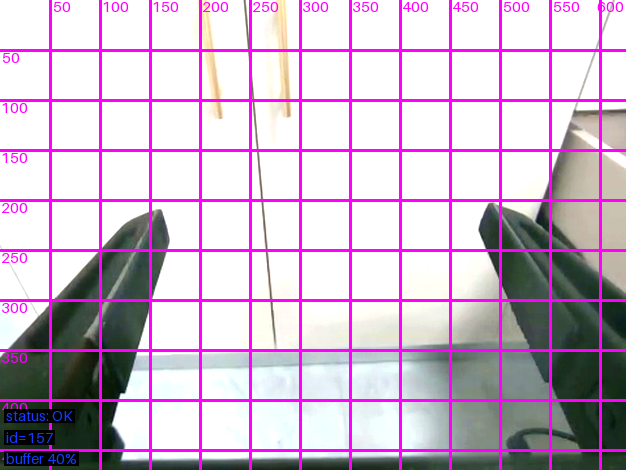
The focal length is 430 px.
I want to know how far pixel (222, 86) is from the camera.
0.503 m
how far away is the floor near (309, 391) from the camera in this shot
0.832 m
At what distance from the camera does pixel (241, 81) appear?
0.502 m
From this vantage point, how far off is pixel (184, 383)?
0.842 m
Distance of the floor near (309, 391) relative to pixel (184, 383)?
0.252 m
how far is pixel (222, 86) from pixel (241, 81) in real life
0.024 m
